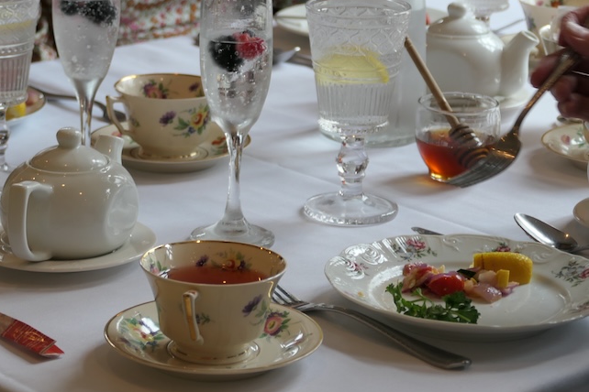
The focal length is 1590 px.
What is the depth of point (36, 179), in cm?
122.6
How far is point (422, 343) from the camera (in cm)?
109.5
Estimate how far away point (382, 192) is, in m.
1.416
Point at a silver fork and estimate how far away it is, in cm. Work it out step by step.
Position in the image: (382, 327)
Edge pixels: (275, 290), (468, 365)
Size in the image = sqrt((468 - 275)^2 + (365 - 290)^2) = 207 px
Real size ≈ 14.3 cm
Depth = focal length * real size / size in the image = 1590 * 14.3 / 207 = 109.8 cm
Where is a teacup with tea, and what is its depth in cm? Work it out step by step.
Position in the image: (212, 297)
Edge pixels: (140, 260), (263, 322)
Size in the image = sqrt((263 - 140)^2 + (322 - 260)^2) = 138 px
Real size ≈ 9.3 cm
Depth = focal length * real size / size in the image = 1590 * 9.3 / 138 = 107.2 cm
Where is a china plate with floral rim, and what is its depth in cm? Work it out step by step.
Position in the image: (269, 345)
Edge pixels: (107, 342), (318, 345)
Size in the image = sqrt((318 - 107)^2 + (345 - 342)^2) = 211 px
Real size ≈ 14.5 cm
Depth = focal length * real size / size in the image = 1590 * 14.5 / 211 = 109.3 cm
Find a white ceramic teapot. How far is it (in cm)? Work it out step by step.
Position in the image: (69, 201)
Edge pixels: (6, 235), (126, 169)
Size in the image = sqrt((126 - 6)^2 + (235 - 169)^2) = 137 px
Real size ≈ 10.5 cm
Depth = focal length * real size / size in the image = 1590 * 10.5 / 137 = 121.9 cm
